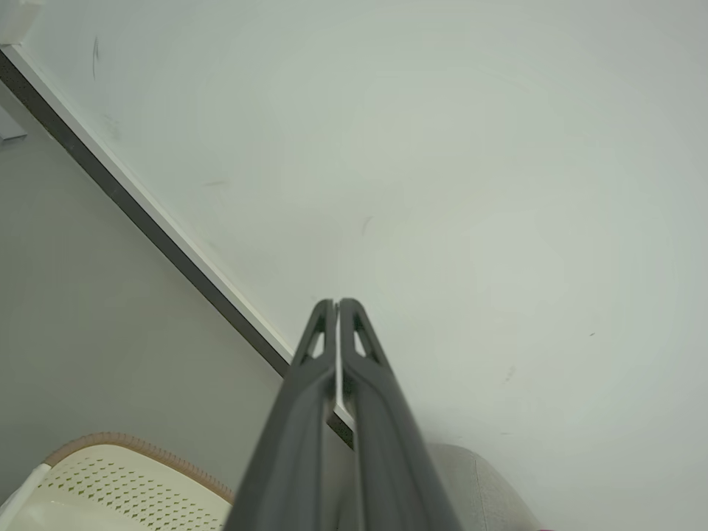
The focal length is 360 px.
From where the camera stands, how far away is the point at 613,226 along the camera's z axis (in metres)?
0.554

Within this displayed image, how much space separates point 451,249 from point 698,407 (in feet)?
1.971

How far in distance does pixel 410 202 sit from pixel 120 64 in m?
0.478

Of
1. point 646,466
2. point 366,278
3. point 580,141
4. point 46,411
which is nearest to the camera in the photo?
point 46,411

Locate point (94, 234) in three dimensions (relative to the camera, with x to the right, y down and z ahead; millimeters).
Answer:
(-414, -48, 539)

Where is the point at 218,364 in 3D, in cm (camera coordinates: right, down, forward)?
(-24.5, 17.9, 64.0)

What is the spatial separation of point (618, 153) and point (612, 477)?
2.521 feet

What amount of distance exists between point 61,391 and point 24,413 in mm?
45

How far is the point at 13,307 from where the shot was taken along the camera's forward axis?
1.328ft

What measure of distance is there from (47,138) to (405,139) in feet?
1.870

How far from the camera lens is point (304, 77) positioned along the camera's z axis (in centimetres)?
48.5

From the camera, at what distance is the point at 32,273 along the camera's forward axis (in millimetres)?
439

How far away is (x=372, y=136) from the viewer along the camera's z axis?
519mm

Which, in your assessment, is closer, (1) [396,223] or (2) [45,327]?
(2) [45,327]

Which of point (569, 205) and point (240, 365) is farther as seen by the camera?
point (240, 365)

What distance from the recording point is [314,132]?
522 millimetres

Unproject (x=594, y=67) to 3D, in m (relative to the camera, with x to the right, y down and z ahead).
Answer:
(0.297, -0.245, 0.451)

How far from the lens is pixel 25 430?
1.201ft

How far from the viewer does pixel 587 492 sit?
898 millimetres

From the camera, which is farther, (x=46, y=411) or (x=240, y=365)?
(x=240, y=365)

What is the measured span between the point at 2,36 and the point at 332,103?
490 mm

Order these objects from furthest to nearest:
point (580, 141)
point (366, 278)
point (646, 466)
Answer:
point (646, 466) > point (366, 278) > point (580, 141)

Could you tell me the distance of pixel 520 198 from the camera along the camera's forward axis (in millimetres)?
547
